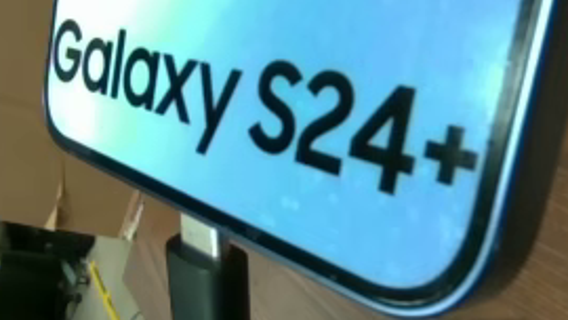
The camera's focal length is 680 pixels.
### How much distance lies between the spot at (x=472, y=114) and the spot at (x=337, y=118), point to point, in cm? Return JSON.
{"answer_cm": 1.3}

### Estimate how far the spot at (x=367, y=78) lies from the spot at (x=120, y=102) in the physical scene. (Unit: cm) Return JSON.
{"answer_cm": 3.8}

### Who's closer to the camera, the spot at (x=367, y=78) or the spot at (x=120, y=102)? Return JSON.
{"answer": "spot at (x=367, y=78)"}

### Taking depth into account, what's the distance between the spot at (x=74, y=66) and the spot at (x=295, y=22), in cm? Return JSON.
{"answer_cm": 4.1}

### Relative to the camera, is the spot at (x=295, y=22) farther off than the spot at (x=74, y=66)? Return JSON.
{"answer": false}

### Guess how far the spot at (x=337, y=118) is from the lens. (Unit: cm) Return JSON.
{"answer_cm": 6.2}

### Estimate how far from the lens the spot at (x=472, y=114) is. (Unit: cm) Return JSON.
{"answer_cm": 5.4}

